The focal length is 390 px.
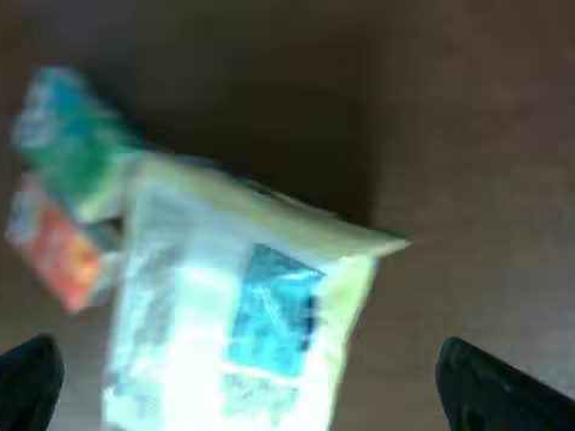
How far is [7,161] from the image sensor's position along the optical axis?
10.77 inches

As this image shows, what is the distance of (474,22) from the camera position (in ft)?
0.512

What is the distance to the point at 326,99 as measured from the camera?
18.1 cm

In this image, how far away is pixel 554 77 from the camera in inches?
5.92

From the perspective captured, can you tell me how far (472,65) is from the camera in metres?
0.158

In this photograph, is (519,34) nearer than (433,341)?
Yes

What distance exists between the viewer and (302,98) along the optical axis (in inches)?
7.26

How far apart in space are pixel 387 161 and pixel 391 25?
56mm

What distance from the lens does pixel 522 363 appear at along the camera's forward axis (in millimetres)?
169

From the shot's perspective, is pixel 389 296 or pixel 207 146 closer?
pixel 389 296

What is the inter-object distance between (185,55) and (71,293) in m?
0.155

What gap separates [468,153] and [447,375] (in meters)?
0.099

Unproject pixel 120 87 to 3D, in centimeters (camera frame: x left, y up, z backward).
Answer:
(10.0, 7.7, -22.3)

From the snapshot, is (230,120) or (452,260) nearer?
(452,260)

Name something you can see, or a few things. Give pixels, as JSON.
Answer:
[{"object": "packet", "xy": [228, 311]}, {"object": "green box", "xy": [66, 108]}]

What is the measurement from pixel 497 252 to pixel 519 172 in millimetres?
32

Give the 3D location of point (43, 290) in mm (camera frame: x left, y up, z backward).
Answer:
(187, -58, -279)

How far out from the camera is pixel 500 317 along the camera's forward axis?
0.169 meters
